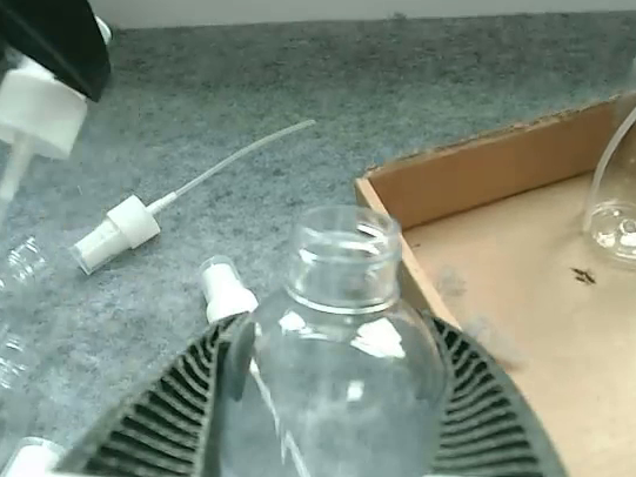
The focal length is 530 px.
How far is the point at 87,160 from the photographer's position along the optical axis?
33.4 cm

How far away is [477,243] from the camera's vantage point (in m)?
0.253

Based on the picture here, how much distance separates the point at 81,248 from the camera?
26.0 centimetres

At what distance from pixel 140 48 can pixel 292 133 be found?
0.182 m

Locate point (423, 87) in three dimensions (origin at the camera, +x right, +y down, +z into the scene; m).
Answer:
(0.071, -0.101, 0.352)

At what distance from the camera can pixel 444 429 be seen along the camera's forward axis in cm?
8.8

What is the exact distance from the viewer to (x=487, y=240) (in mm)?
254

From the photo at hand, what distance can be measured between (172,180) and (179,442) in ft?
0.812

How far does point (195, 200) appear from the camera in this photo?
298mm

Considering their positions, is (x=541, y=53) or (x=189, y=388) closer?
(x=189, y=388)

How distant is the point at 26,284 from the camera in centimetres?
26.7

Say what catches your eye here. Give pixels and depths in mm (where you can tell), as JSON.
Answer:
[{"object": "upright clear bottle", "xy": [337, 282]}, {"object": "box wall", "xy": [484, 166], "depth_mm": 254}]

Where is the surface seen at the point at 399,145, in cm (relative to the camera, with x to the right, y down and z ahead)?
(4.8, -5.6, 31.4)

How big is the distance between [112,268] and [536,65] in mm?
296

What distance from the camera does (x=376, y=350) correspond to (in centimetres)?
9.2

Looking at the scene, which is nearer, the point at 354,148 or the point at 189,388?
the point at 189,388

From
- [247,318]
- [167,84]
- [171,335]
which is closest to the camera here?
[247,318]

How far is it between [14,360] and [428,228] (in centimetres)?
19.9
